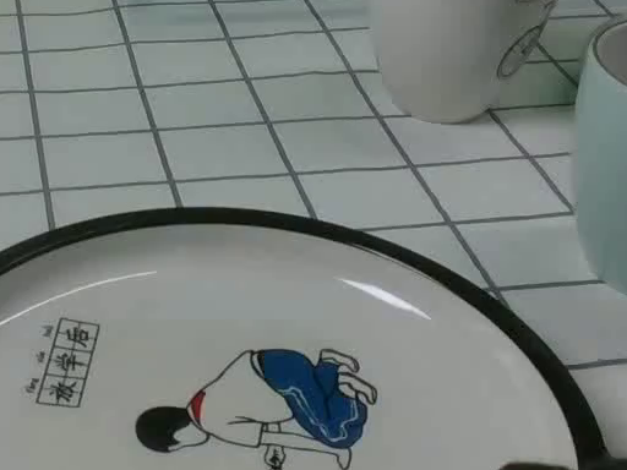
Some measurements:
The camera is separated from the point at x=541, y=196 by forty-three centimetres.
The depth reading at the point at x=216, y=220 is thirty-six centimetres.
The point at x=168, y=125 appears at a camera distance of forty-five centimetres.
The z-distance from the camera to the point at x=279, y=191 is forty-two centimetres.
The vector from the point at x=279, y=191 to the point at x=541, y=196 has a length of ten centimetres.
